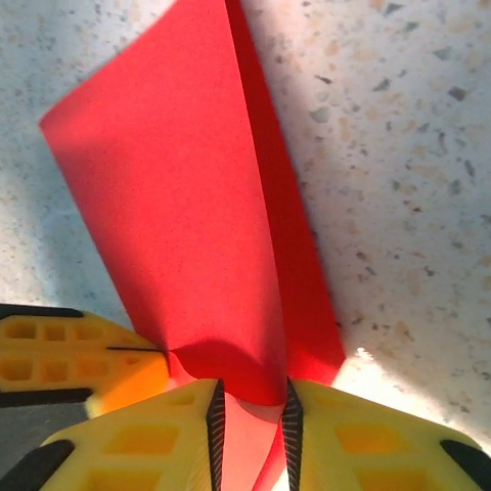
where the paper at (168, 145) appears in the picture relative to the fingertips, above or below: Above.
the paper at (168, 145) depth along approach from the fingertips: 5.2cm.
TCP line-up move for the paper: Left 2.5cm, up 4.7cm.
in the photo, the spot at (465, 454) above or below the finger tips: Below.
